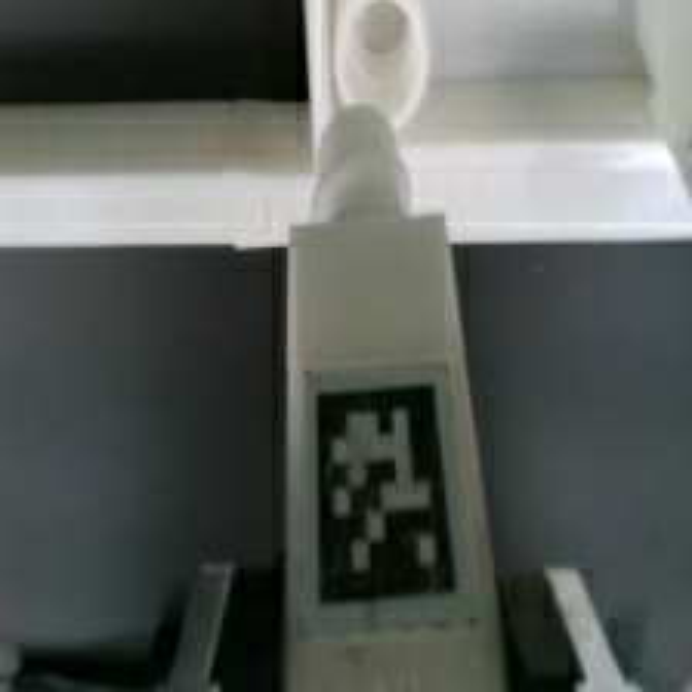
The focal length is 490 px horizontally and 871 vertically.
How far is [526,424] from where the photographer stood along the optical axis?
0.30m

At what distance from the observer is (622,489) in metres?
0.33

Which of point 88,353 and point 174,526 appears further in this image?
point 174,526

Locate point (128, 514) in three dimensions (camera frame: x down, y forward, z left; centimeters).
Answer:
(6.7, 33.6, 15.3)

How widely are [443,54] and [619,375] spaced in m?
0.16

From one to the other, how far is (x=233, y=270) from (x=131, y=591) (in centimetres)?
21.3

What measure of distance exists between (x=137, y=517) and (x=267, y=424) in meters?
0.11

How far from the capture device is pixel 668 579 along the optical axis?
37.2 centimetres

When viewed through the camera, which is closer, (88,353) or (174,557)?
(88,353)

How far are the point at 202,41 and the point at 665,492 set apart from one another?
1.064 ft

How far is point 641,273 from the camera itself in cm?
25.0

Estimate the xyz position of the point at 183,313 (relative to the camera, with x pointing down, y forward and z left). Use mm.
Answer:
(-8, 260, 89)

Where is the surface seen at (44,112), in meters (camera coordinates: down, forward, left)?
(-0.052, 0.198, 0.124)

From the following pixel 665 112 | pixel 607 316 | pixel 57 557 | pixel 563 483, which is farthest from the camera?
pixel 57 557

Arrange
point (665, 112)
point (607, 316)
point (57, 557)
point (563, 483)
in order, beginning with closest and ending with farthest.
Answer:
point (665, 112), point (607, 316), point (563, 483), point (57, 557)

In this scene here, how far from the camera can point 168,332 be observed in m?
0.27

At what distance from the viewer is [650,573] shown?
1.207 feet

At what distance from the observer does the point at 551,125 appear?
193mm

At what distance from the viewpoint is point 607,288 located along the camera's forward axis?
0.833ft

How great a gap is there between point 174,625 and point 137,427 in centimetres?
14.5

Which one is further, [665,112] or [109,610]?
[109,610]

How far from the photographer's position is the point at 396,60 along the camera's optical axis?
0.19 m

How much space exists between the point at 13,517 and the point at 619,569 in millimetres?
435
